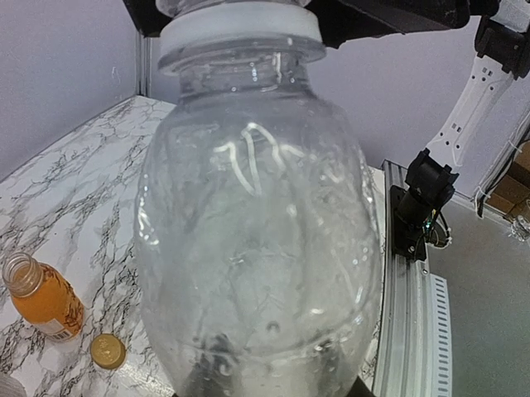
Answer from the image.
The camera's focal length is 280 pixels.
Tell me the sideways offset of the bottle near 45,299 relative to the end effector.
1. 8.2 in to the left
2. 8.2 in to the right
1

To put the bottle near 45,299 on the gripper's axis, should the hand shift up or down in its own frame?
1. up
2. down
2

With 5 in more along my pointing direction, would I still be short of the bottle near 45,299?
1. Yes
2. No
2

